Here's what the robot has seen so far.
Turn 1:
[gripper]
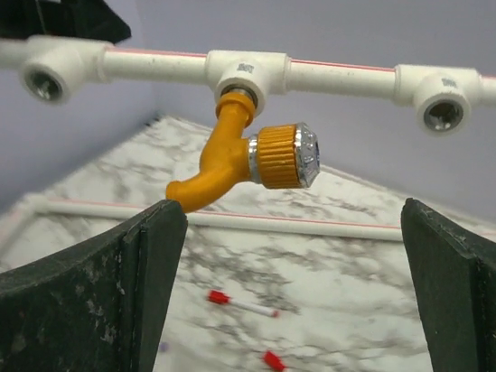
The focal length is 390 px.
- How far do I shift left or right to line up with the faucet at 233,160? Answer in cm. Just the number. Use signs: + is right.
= -3.6
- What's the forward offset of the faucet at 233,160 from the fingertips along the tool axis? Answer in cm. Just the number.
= 6.2
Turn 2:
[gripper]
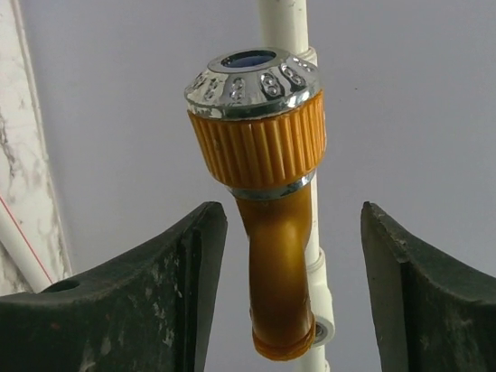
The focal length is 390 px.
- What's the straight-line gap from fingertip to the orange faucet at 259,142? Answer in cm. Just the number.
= 5.4
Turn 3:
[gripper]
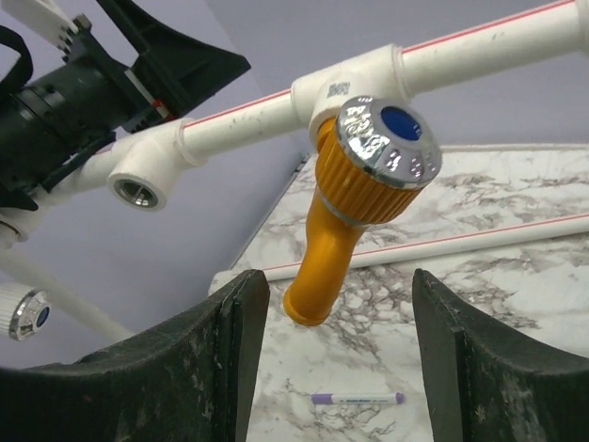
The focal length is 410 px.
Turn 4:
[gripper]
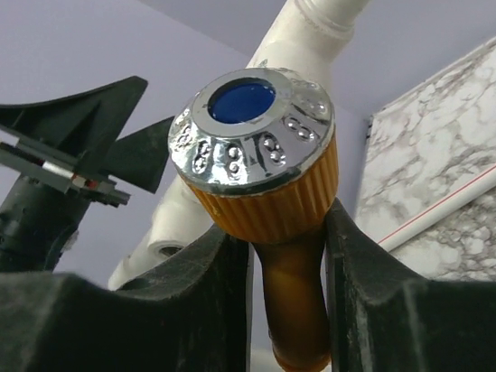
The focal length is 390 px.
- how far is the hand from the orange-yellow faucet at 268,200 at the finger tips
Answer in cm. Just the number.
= 6.5
